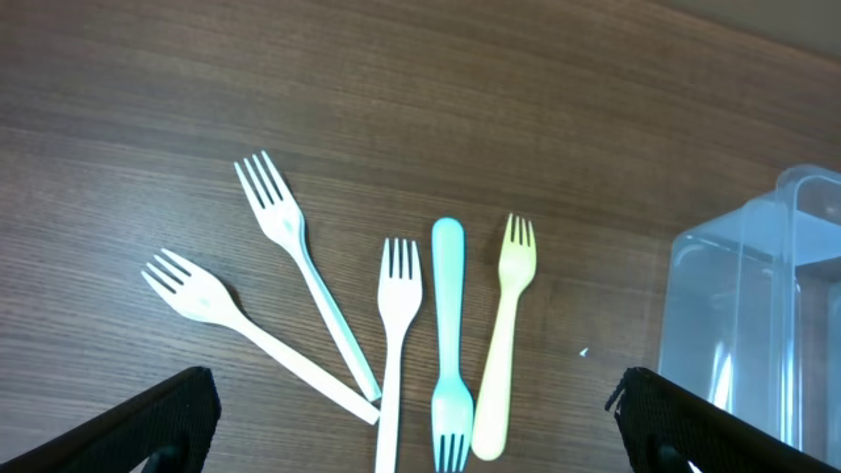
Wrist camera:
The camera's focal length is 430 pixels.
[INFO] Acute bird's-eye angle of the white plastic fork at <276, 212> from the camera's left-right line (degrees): 61
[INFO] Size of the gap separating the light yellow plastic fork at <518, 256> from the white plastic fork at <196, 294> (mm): 58
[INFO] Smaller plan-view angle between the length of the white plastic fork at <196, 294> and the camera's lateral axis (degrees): 37
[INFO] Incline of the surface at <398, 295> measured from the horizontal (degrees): 11
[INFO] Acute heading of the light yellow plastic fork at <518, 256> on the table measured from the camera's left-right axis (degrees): 79
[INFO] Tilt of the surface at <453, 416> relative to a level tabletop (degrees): 2
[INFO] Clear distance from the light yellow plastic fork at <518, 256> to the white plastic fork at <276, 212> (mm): 59
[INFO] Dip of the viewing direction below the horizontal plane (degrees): 72
